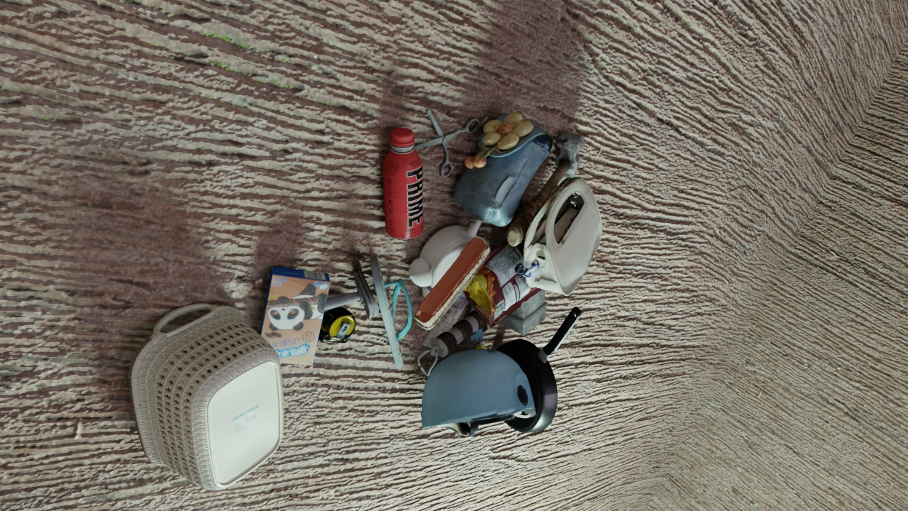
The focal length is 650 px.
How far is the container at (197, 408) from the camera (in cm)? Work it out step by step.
Edges: (206, 303), (206, 489)
True size: about 26.1 cm
Size in pixels = 489 - 303 = 186 px
Distance = focal length * true size / size in pixels = 650 * 26.1 / 186 = 91.2 cm
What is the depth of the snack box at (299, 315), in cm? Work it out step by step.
Edges: (302, 269), (284, 363)
True size: about 14.6 cm
Size in pixels = sqrt((302 - 284)^2 + (363 - 269)^2) = 96 px
Distance = focal length * true size / size in pixels = 650 * 14.6 / 96 = 98.9 cm
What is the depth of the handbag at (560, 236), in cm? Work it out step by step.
Edges: (585, 181), (529, 287)
True size: about 21.5 cm
Size in pixels = sqrt((585 - 529)^2 + (287 - 181)^2) = 120 px
Distance = focal length * true size / size in pixels = 650 * 21.5 / 120 = 116.5 cm
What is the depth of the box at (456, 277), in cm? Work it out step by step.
Edges: (486, 240), (418, 325)
True size: about 18.3 cm
Size in pixels = sqrt((486 - 418)^2 + (325 - 240)^2) = 109 px
Distance = focal length * true size / size in pixels = 650 * 18.3 / 109 = 109.1 cm
